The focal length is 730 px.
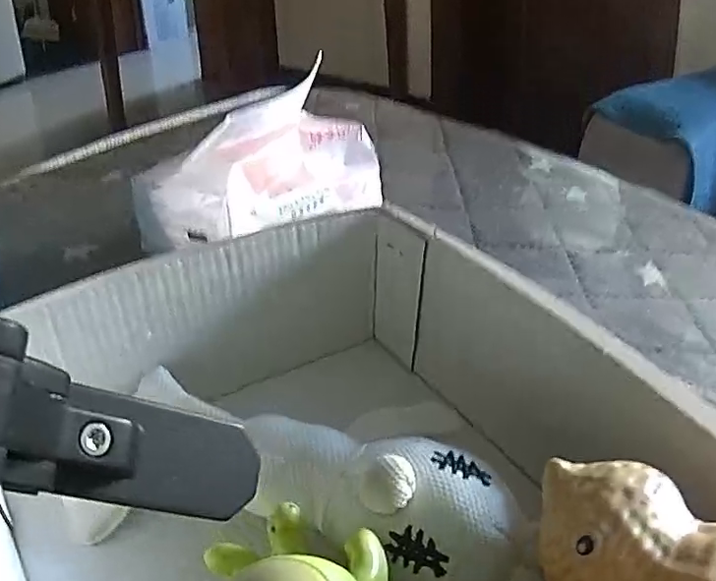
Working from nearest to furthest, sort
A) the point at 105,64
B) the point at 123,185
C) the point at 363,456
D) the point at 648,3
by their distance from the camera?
the point at 363,456 < the point at 123,185 < the point at 648,3 < the point at 105,64

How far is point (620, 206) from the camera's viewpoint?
488mm

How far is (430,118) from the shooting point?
0.64 m

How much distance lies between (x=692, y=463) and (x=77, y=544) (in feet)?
0.66

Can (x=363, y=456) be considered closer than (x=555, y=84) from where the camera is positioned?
Yes

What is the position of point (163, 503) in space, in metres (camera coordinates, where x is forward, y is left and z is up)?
(0.120, 0.034, -0.037)

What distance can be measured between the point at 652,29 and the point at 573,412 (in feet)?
6.68

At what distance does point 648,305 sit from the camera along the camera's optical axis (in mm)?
377

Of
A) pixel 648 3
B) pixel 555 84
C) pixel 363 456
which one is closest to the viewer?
pixel 363 456

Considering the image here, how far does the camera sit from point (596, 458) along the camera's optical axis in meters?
0.23

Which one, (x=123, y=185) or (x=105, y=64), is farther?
(x=105, y=64)

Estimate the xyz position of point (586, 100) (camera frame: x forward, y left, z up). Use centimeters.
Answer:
(219.1, -72.1, 62.2)

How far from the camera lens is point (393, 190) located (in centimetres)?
49.7

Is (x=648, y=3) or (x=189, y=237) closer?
(x=189, y=237)

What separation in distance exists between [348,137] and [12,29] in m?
3.98

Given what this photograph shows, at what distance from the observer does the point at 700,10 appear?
1.69 metres

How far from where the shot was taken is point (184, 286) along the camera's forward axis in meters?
0.27

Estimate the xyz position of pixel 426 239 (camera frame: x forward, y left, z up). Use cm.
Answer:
(28.0, -2.6, 2.0)

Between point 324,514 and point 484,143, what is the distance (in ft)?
1.45

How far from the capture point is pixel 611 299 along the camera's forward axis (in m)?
0.38

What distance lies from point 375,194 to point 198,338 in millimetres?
190

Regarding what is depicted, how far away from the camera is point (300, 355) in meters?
0.32

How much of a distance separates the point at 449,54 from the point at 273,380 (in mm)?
2284
